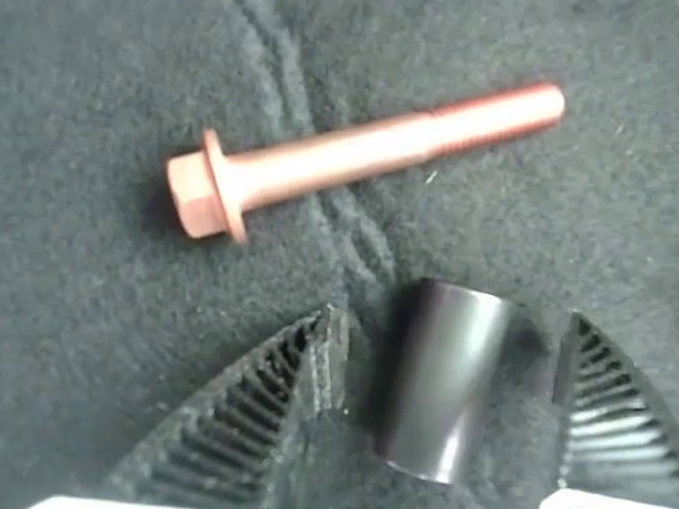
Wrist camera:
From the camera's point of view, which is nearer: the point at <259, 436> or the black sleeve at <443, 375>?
the point at <259, 436>

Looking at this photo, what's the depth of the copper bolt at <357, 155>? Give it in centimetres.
12.9 centimetres

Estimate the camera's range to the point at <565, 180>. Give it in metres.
0.143 metres

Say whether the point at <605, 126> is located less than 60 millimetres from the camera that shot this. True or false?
false

